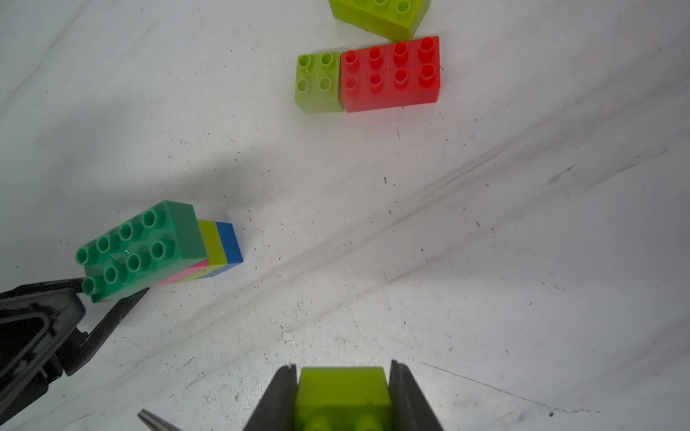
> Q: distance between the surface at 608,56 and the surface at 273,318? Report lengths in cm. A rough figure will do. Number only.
27
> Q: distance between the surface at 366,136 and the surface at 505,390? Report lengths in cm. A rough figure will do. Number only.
18
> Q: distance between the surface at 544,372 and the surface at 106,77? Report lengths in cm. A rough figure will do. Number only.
43
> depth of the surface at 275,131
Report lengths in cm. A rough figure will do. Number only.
22
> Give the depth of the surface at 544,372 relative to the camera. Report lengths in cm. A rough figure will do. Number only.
16
